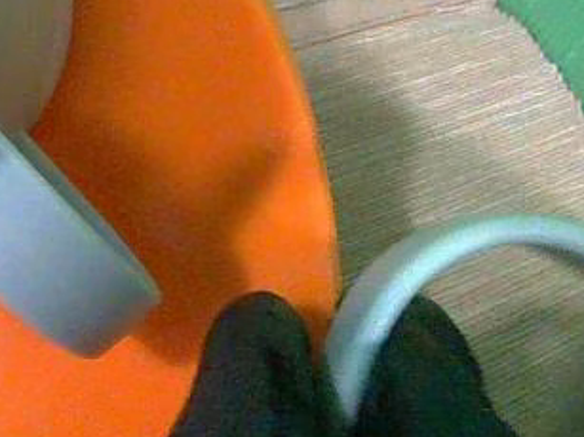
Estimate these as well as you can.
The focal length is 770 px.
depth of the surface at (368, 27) I'd estimate 21.8 centimetres.
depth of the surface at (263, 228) I'd estimate 11.3 centimetres.
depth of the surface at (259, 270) I'd estimate 11.1 centimetres.
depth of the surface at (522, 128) I'd estimate 21.3 centimetres.
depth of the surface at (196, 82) I'd estimate 12.3 centimetres.
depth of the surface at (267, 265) I'd estimate 11.1 centimetres.
